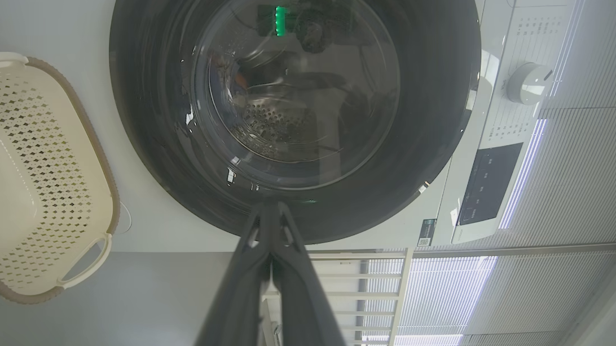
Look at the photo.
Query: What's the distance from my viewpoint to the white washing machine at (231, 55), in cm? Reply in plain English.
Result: The distance from the camera to the white washing machine at (231, 55) is 39 cm.
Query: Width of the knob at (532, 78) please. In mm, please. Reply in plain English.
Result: In reality, the knob at (532, 78) is 54 mm wide.
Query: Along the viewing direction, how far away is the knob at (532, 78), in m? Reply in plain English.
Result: Relative to the camera, the knob at (532, 78) sits at a depth of 0.36 m.
